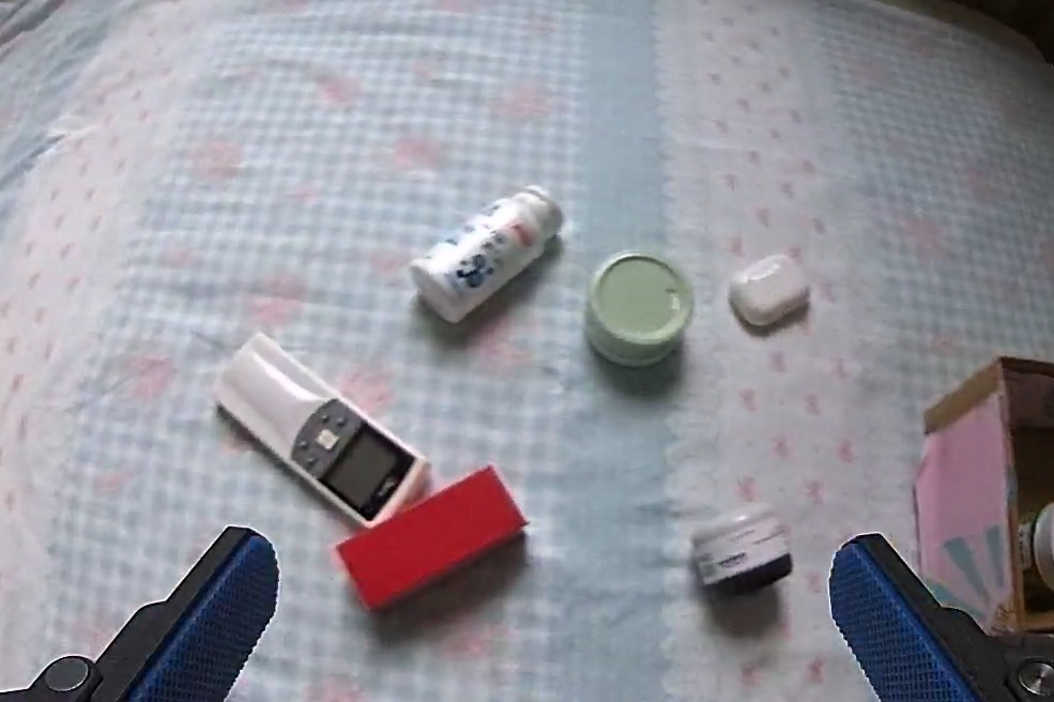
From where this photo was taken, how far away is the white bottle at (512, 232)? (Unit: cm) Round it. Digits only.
43
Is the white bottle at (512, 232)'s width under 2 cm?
No
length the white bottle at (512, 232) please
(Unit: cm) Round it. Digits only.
11
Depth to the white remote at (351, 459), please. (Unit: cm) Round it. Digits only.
39
